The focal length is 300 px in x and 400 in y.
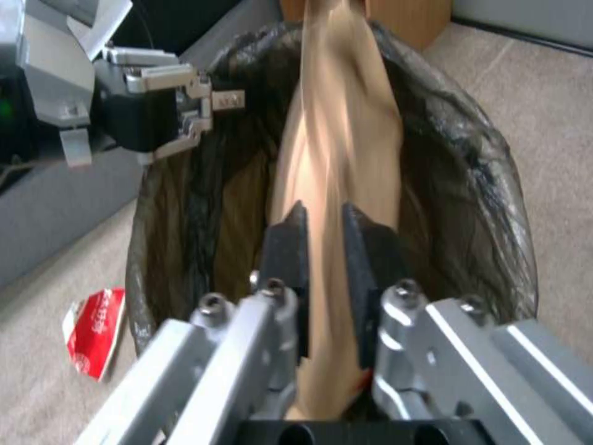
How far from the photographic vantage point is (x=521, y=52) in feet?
2.36

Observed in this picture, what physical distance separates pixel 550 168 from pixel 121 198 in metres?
1.05

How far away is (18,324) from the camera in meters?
0.79

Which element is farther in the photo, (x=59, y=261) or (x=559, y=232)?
(x=59, y=261)

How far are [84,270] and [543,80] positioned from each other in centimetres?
119.0

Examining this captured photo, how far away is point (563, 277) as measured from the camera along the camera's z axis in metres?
0.44

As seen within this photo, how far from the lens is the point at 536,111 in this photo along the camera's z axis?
2.044ft

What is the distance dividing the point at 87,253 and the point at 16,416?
1.050 feet

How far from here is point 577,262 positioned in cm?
44.7

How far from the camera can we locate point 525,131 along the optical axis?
607 millimetres

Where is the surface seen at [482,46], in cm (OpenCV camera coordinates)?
(48.5, -34.7, 77.6)

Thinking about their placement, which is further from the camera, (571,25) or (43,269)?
(43,269)

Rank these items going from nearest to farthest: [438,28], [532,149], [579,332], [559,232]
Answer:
[579,332]
[559,232]
[532,149]
[438,28]

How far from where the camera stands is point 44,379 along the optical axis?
2.227 feet

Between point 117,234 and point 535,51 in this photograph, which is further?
point 117,234

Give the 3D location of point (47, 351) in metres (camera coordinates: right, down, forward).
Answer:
(-0.591, 0.228, 0.708)

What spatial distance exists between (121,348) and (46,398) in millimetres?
181

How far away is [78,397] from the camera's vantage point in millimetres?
631

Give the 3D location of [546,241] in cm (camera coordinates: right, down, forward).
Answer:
(40.3, 2.2, 47.7)

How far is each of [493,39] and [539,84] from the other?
176 millimetres

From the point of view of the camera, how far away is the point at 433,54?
81.6 centimetres

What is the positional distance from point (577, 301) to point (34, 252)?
4.051ft

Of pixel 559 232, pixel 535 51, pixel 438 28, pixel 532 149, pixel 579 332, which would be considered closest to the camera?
pixel 579 332
